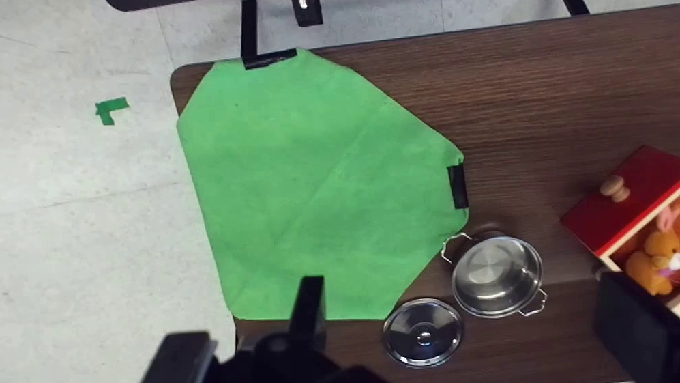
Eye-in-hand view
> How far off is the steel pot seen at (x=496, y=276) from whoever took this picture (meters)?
I'd estimate 0.548 m.
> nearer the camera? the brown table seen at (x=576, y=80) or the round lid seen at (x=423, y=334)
Looks like the brown table.
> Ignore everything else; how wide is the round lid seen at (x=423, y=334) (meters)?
I'd put it at 0.093 m.
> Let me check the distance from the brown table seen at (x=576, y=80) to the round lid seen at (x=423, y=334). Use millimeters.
Best guess: 310 mm.
